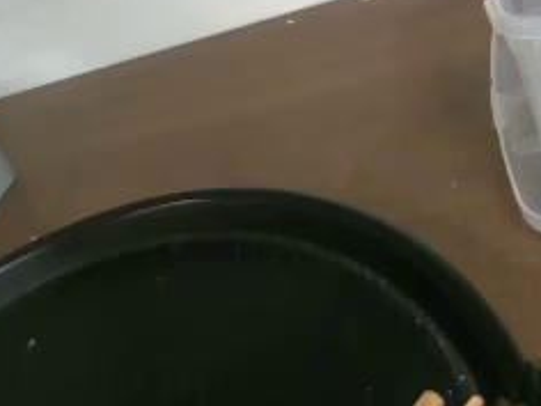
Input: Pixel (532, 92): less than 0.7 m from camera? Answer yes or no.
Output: Yes
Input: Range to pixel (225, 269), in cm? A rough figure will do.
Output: 39 cm
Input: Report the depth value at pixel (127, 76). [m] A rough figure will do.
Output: 0.65 m
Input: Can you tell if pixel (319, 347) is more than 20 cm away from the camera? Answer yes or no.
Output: Yes
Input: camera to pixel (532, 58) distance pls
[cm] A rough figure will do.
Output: 28 cm
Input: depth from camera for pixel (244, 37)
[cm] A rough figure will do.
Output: 62 cm
